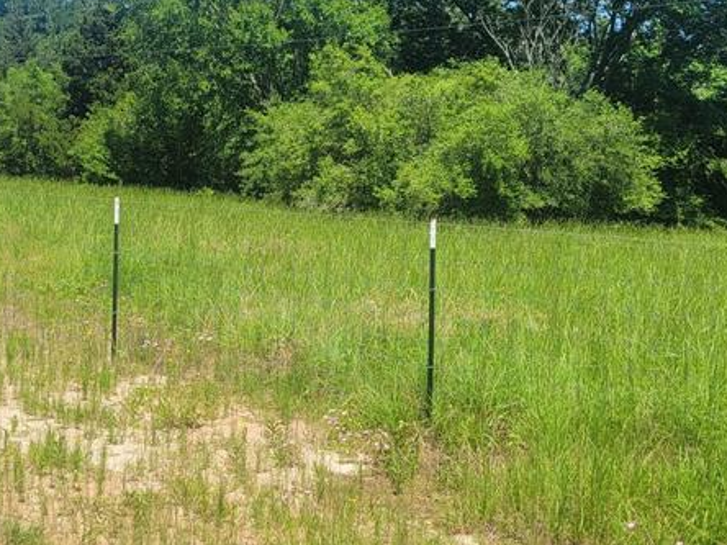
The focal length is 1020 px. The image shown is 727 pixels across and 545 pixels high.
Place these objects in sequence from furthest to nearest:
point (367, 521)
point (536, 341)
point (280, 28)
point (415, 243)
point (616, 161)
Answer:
point (280, 28), point (616, 161), point (415, 243), point (536, 341), point (367, 521)

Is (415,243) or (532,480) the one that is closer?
(532,480)

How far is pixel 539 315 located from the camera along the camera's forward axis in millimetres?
10867

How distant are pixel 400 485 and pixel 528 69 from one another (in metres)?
28.6

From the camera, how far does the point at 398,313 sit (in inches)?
441

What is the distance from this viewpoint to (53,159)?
5475 cm

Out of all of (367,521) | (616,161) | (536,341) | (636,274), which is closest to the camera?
(367,521)

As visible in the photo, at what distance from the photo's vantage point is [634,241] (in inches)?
747

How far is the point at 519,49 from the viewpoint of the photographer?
37501mm

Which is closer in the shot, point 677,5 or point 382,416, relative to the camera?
point 382,416

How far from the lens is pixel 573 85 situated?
34868 millimetres

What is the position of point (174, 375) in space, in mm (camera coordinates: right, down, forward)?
(-1754, 944, 9457)

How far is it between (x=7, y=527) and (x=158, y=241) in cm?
1259

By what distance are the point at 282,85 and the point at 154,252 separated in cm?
2832

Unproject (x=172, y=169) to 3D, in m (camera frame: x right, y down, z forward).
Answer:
(-9.48, -5.11, 49.87)

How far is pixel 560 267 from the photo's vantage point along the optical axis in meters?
14.3

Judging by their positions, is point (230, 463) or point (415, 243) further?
point (415, 243)

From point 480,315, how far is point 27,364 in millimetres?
4624

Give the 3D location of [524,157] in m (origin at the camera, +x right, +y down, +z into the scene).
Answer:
(4.17, -3.05, 27.29)

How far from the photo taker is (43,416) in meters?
8.11

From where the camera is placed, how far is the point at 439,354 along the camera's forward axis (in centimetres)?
902

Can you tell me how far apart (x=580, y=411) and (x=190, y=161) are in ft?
142

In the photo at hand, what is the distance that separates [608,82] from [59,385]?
31088mm
